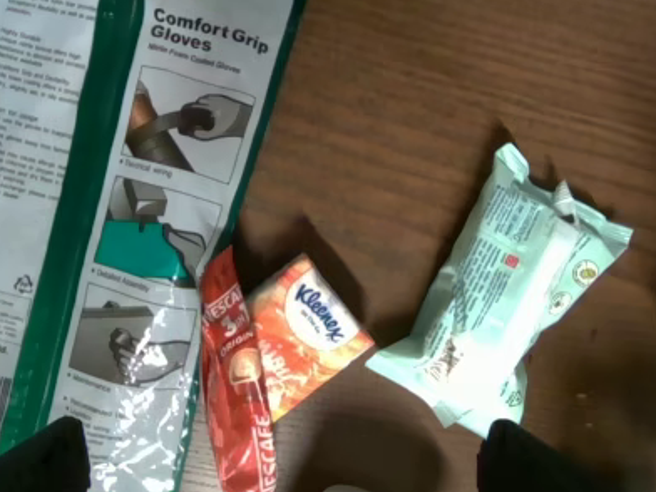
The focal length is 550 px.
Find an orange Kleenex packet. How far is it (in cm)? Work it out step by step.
Pixel: (312, 337)
Opposite edges: (255, 291), (324, 382)
Apparent size = √((324 − 255)² + (382 − 291)²) = 114 px
True size ≈ 5.2 cm
Distance = focal length × true size ÷ apparent size = 550 × 5.2 ÷ 114 = 25.1 cm
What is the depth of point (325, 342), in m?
0.243
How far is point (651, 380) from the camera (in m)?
0.298
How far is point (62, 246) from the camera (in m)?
0.238
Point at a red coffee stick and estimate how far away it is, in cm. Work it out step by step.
Pixel: (233, 382)
Opposite edges: (207, 406), (267, 399)
Apparent size = √((267 − 207)² + (406 − 399)²) = 60 px
True size ≈ 2.6 cm
Distance = focal length × true size ÷ apparent size = 550 × 2.6 ÷ 60 = 23.8 cm
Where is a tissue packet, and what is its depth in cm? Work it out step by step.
Pixel: (538, 245)
Opposite edges: (433, 407), (568, 189)
Apparent size = √((568 − 433)² + (407 − 189)²) = 256 px
True size ≈ 12.2 cm
Distance = focal length × true size ÷ apparent size = 550 × 12.2 ÷ 256 = 26.2 cm
